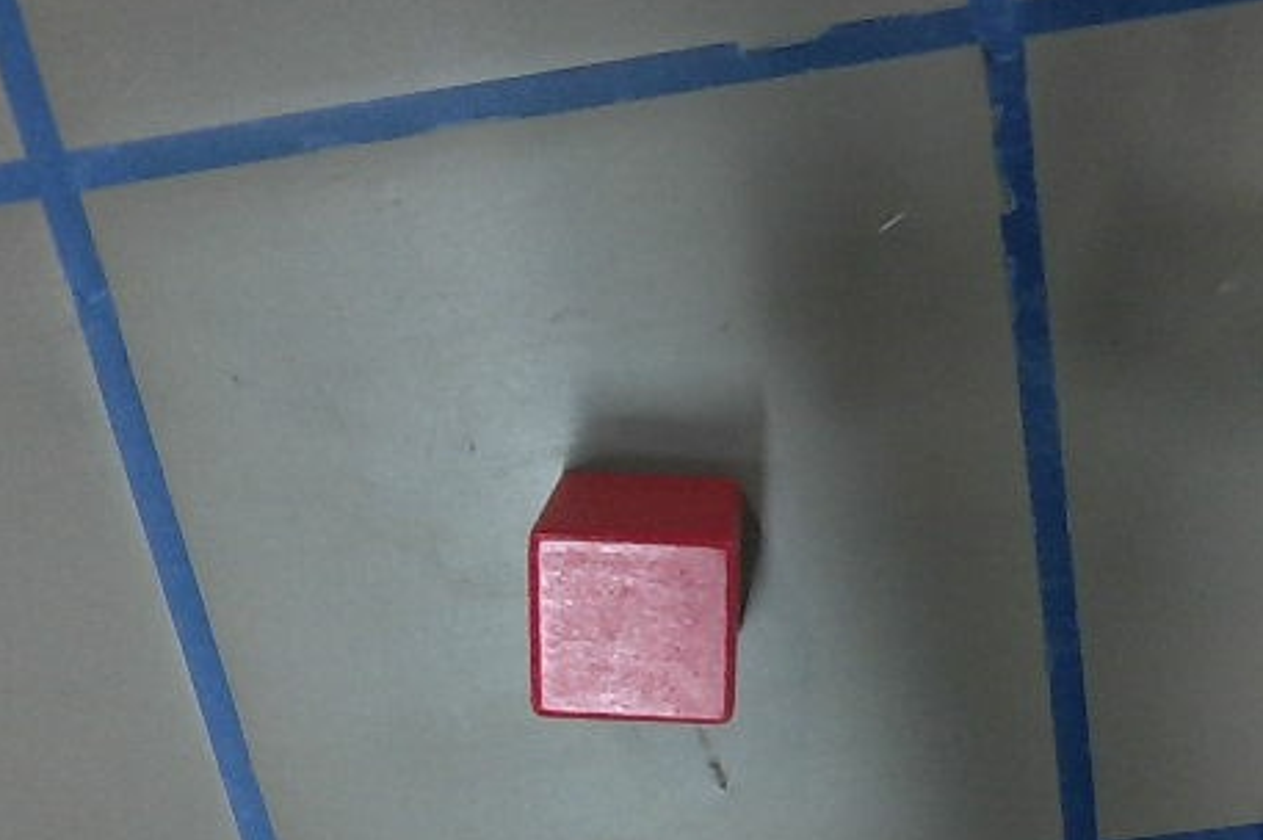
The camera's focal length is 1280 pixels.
> gripper aperture needed for the red block near 631,551? Report lengths in inches. No need to be exact. Reply in plain English.
Around 2 in, I'd say.
> From this vantage point, how far off is the red block near 631,551? Report lengths in inches. No need to be exact. Reply in plain English.
About 12 in from the camera.
